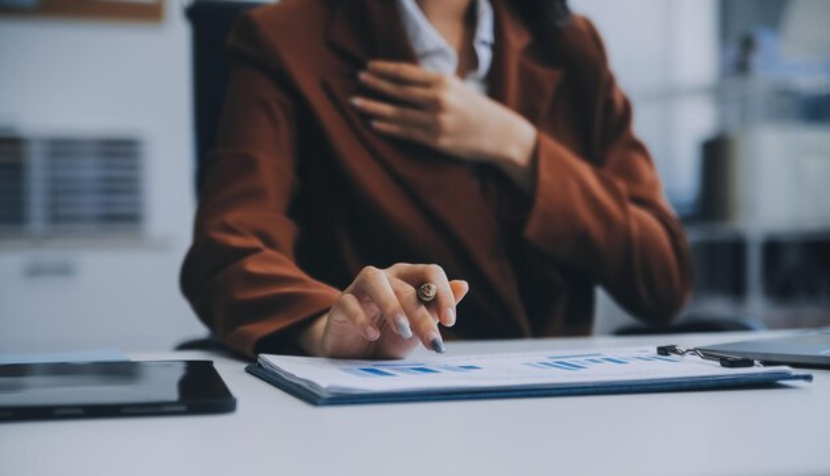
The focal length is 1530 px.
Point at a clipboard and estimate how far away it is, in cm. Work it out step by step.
Location: (528, 383)
Edges: (249, 371), (810, 375)
Apparent size = √((810 - 249)² + (375 - 371)²) = 561 px
True size ≈ 31.0 cm
Depth = focal length × true size / apparent size = 1530 × 31.0 / 561 = 84.5 cm
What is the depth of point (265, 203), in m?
1.169
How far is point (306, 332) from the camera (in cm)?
99.8
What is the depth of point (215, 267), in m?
1.105
